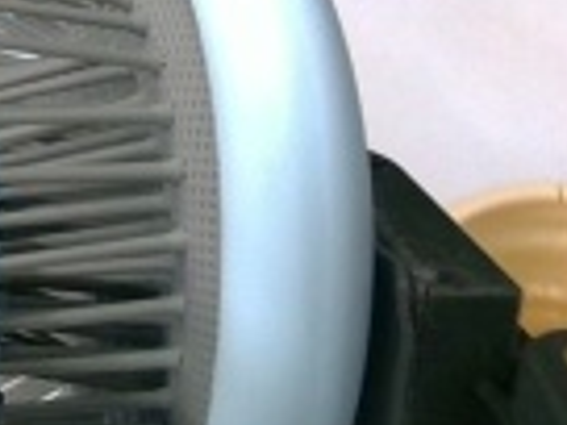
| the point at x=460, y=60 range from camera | 47.2 cm |
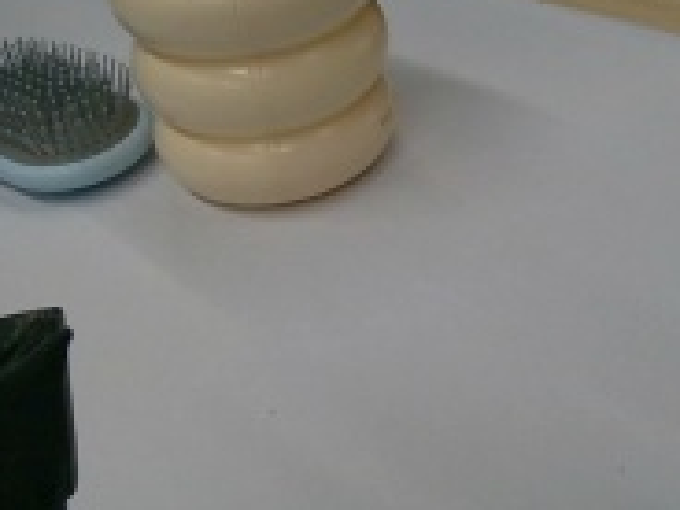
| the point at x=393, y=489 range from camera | 22.0 cm |
